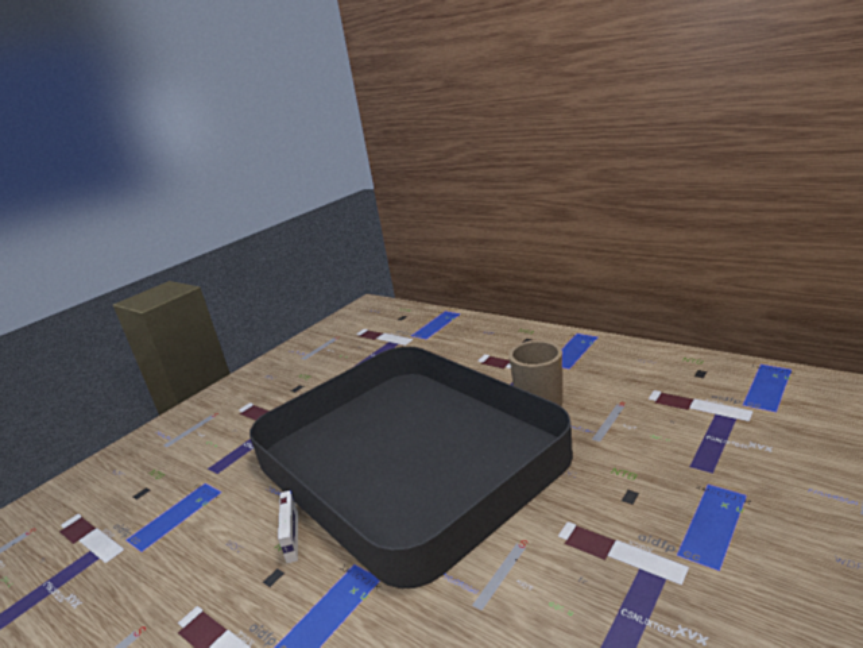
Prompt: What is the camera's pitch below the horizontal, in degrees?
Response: 25

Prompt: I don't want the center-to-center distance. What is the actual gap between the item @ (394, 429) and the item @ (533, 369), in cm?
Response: 1.3

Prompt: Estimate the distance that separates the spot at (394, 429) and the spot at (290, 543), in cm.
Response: 24.0

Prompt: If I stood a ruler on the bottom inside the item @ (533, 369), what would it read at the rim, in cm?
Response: 7.7

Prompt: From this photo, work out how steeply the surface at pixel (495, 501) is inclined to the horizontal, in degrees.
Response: 90

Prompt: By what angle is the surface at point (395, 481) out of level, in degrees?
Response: 0

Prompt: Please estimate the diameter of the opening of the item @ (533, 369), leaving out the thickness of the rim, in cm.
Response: 6.2

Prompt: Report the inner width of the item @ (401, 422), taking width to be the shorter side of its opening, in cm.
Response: 29.2

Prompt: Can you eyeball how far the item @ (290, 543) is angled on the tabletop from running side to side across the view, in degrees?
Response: 78

